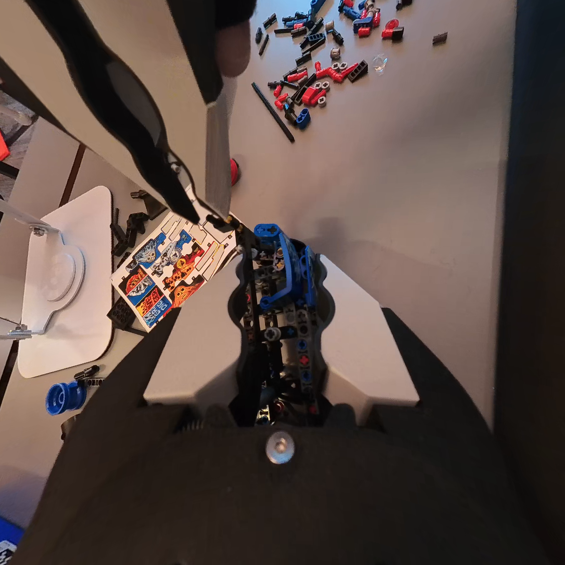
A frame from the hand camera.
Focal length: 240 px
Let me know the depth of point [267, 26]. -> 26.7 cm
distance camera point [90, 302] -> 27.8 cm
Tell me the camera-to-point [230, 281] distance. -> 10.8 cm
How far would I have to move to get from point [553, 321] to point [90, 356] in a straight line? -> 38.4 cm
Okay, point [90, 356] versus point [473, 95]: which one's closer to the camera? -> point [473, 95]
